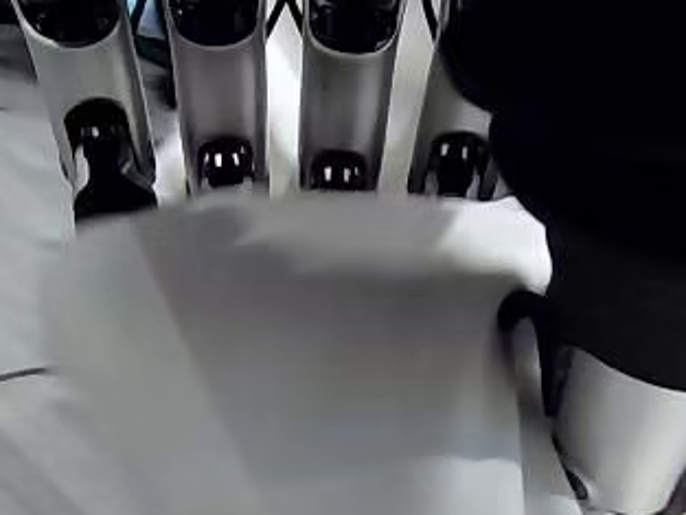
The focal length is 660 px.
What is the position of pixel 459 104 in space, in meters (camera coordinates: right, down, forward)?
(0.021, -0.028, 0.119)

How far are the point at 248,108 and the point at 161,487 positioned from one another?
0.260ft

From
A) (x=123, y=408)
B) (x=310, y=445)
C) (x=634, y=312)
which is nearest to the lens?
(x=634, y=312)

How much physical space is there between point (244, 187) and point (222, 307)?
0.035 m

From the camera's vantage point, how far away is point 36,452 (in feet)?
2.538

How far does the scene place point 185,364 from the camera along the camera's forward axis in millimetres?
119

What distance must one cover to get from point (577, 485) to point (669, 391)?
0.029 metres

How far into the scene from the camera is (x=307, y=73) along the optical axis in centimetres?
13.8

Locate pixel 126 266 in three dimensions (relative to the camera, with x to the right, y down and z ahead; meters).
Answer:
(-0.040, 0.002, 0.124)

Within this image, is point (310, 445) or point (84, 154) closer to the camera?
point (310, 445)

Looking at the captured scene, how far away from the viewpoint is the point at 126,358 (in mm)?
122

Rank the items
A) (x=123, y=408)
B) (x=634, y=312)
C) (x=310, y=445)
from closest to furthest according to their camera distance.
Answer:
(x=634, y=312) → (x=310, y=445) → (x=123, y=408)

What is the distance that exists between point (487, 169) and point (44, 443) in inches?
31.40

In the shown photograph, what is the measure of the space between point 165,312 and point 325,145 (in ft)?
0.162

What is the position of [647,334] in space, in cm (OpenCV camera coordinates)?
(3.0, 0.7, 6.4)

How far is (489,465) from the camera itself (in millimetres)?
93

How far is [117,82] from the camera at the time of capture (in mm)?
119

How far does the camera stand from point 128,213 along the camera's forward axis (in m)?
0.134

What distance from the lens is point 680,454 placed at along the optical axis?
7.9 centimetres

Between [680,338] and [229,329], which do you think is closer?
[680,338]

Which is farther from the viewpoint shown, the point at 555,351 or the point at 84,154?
the point at 84,154

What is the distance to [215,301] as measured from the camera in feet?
0.394
